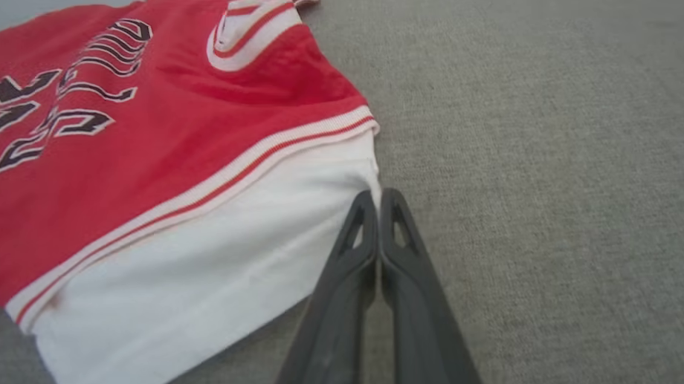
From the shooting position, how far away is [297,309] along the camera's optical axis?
13.4 centimetres

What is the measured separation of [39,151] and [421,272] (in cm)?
22.0

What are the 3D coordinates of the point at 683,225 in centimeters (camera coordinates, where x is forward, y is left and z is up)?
(12.2, -12.8, -1.3)

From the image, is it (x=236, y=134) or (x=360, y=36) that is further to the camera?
(x=360, y=36)

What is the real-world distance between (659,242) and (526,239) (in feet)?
0.158

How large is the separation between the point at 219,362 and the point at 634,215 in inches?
6.26

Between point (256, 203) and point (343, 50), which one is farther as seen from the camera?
point (343, 50)

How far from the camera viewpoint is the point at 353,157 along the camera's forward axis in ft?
0.530

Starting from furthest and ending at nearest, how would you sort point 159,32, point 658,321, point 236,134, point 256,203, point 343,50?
point 159,32, point 343,50, point 236,134, point 256,203, point 658,321

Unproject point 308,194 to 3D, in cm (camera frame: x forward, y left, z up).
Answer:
(14.9, 1.3, -0.1)

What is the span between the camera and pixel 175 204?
162mm

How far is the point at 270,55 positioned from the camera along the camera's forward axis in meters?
0.193

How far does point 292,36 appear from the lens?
0.188 metres

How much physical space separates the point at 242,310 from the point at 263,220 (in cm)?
3.2

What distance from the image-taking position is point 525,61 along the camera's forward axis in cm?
18.9

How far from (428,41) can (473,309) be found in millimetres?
163

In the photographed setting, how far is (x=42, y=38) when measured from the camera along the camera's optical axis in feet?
1.018

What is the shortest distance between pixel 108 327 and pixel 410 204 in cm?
11.7

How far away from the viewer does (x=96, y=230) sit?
0.530ft

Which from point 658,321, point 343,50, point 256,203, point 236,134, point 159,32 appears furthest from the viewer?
point 159,32

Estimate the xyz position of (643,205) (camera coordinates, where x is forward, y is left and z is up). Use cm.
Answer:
(12.9, -11.8, -0.6)

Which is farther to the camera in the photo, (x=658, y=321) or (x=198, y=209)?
(x=198, y=209)

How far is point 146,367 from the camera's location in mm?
133
